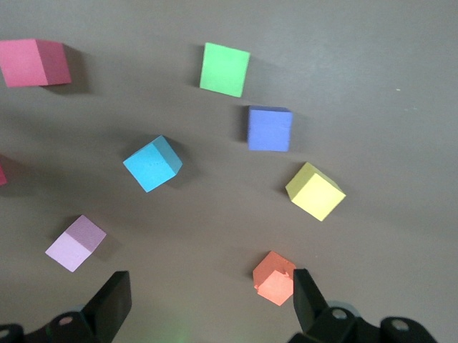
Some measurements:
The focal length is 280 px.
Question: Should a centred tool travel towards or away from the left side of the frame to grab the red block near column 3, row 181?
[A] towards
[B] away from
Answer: [A]

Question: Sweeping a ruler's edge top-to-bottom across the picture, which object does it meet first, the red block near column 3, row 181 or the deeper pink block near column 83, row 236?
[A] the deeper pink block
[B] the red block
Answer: [B]

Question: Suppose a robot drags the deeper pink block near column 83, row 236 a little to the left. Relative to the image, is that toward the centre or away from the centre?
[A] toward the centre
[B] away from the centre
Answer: [B]

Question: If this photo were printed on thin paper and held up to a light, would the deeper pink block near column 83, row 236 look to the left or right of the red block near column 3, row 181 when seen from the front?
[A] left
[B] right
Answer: [B]

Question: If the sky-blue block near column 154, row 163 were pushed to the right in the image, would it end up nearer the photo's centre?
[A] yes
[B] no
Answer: [A]

